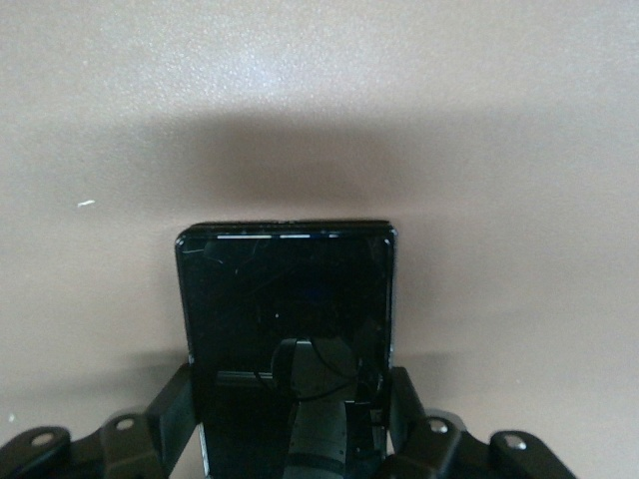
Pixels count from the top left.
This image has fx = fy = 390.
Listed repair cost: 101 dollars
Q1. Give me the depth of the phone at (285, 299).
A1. 12.8 centimetres

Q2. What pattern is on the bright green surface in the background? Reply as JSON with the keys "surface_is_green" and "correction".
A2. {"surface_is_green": false, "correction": "The surface is a plain beige-grey, not bright green, and has no obvious pattern."}

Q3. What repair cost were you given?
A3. 101 dollars

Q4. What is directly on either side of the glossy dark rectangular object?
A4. Your black gripper fingers

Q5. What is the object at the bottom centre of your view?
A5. A black phone, screen showing

